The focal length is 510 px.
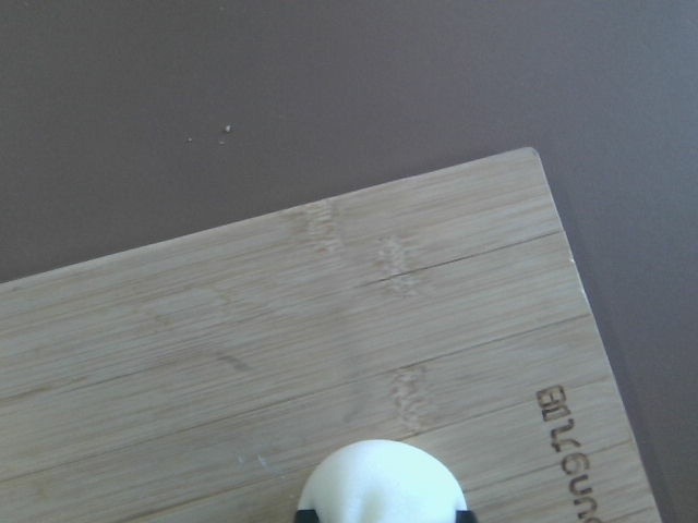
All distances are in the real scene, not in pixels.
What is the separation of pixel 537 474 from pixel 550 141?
0.418 ft

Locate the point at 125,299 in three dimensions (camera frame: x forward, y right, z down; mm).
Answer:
(175, -77, 12)

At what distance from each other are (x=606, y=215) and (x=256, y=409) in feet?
0.505

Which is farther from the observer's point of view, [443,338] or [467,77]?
[467,77]

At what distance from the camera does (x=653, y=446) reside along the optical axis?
189mm

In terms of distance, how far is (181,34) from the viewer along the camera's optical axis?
205 millimetres

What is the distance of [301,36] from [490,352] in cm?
14.5

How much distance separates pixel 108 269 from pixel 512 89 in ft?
0.560

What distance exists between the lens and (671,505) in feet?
0.610

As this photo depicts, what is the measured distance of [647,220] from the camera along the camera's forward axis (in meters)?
0.203

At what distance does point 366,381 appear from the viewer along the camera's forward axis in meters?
0.174

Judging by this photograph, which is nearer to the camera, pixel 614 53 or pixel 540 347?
pixel 540 347

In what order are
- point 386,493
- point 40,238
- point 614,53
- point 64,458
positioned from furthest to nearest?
point 614,53, point 40,238, point 64,458, point 386,493

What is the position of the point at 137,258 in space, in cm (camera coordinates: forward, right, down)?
(17.8, -7.4, -0.2)

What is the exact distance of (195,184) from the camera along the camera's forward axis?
0.197m

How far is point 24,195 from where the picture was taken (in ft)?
0.634

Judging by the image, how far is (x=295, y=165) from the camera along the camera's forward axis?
0.656ft

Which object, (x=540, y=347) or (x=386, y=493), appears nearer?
(x=386, y=493)

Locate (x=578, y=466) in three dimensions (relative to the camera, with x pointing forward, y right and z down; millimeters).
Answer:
(174, 79, 69)

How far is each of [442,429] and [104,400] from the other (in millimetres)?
114

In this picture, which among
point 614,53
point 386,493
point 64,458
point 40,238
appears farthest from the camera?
point 614,53

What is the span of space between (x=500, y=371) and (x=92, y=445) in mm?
139

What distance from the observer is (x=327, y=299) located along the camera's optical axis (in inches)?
6.98
